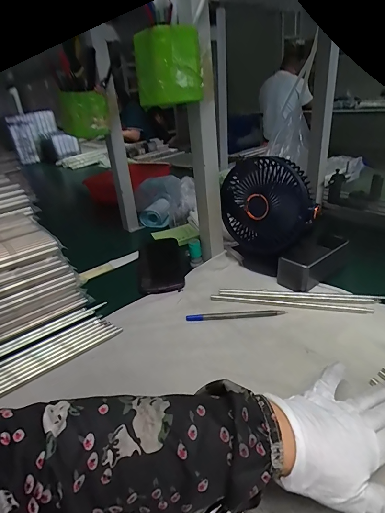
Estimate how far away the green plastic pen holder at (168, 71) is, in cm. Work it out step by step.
Edge pixels: (165, 24), (165, 107)
Real size ~ 10.7 cm
Apparent size = 107 - 24 = 83 px
Focal length ~ 320 px
Depth = focal length * real size / apparent size = 320 * 10.7 / 83 = 41.3 cm
